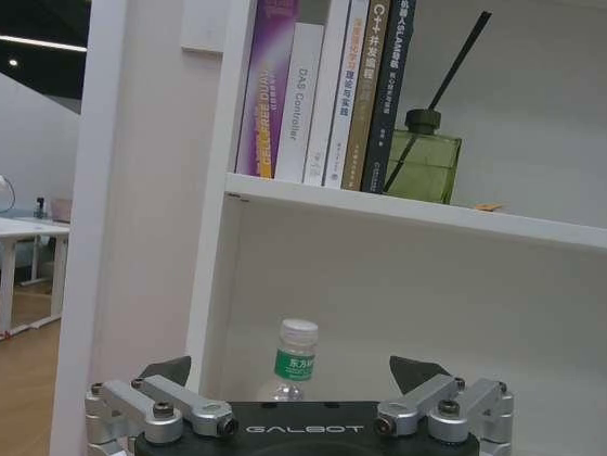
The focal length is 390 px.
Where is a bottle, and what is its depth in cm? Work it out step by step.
Position in the image: (295, 357)
Endpoints: (275, 358), (312, 370)
Span in pixels = sqrt((312 - 275)^2 + (370 - 358)^2) = 39 px
Physical span: about 3.9 cm
Distance from the camera = focal length * physical span / span in pixels = 390 * 3.9 / 39 = 39.0 cm
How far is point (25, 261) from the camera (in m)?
3.765
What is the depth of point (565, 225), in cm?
35.7
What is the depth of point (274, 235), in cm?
56.5
